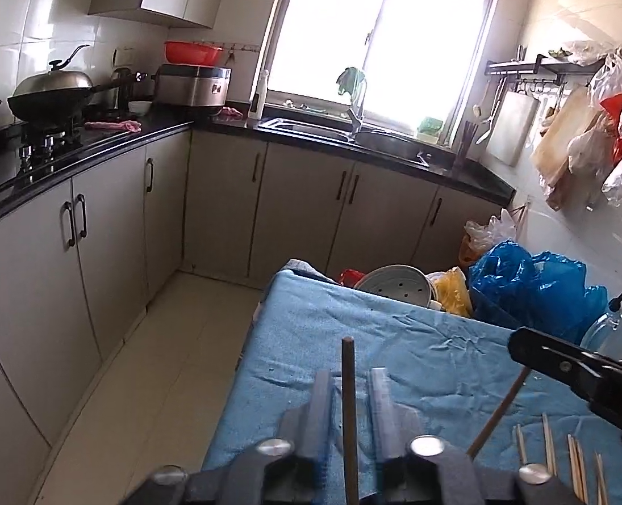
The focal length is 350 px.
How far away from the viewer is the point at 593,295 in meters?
0.678

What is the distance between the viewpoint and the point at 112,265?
107.1 cm

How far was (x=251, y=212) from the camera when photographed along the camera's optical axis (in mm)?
1575

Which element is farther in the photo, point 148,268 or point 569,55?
point 148,268

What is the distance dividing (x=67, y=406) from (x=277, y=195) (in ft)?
3.874

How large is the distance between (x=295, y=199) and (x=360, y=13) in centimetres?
121.0

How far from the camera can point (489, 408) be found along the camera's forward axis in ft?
1.302

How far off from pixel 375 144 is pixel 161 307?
1.223 metres

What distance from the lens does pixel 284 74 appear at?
1892mm

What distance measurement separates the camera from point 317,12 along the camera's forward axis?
5.560 feet

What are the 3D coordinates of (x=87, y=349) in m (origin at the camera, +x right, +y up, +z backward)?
(-0.762, -0.297, -0.967)

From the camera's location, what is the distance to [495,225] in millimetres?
1206

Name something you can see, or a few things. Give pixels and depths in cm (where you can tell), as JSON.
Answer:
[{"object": "brown chopstick", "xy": [350, 437]}, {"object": "blue cloth", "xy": [412, 352], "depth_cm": 47.8}]

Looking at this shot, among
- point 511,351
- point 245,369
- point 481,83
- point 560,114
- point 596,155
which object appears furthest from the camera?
point 481,83

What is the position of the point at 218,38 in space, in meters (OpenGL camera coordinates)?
(-0.565, 1.249, -1.703)

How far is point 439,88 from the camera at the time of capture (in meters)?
1.779

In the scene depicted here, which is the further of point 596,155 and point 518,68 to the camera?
point 518,68

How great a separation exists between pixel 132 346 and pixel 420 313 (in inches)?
46.08
